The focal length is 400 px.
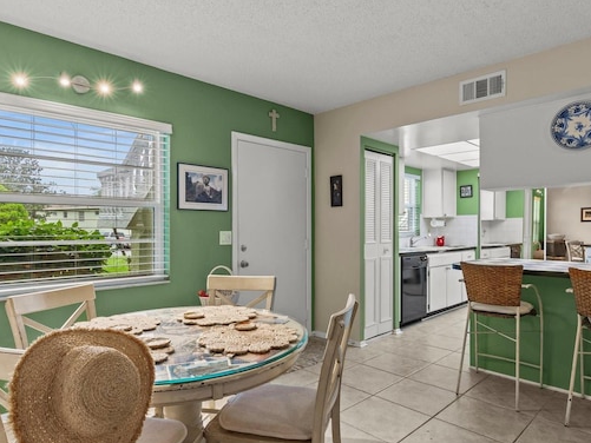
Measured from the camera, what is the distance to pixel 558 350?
9.70ft

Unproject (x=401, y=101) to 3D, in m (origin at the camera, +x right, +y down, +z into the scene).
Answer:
(0.99, -1.11, 3.79)

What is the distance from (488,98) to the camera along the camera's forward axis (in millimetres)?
3239

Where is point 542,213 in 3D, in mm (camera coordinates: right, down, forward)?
(4579, -138, 7490)

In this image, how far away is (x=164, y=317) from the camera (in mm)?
2094

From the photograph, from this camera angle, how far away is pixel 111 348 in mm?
895

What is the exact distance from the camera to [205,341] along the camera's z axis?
1636 millimetres

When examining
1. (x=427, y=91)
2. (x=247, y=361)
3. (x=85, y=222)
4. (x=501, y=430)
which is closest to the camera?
(x=247, y=361)

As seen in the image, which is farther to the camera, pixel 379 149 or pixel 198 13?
pixel 379 149

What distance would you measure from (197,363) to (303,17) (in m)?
2.10

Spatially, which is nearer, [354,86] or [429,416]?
[429,416]

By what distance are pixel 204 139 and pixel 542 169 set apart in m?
2.82

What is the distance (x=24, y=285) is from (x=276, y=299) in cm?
219

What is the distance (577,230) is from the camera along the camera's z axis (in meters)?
7.39

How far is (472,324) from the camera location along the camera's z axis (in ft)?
11.5

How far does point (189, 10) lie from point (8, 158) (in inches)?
58.6

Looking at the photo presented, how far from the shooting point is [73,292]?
88.3 inches

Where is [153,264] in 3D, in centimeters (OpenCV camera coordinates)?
(-115, 35, 328)

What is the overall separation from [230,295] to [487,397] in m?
2.08

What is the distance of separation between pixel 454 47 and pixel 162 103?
2.28 m

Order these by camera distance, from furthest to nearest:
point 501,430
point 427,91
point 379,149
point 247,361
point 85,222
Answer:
point 379,149 → point 427,91 → point 85,222 → point 501,430 → point 247,361

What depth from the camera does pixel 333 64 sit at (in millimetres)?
3207

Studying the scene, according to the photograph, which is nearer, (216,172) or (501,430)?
(501,430)
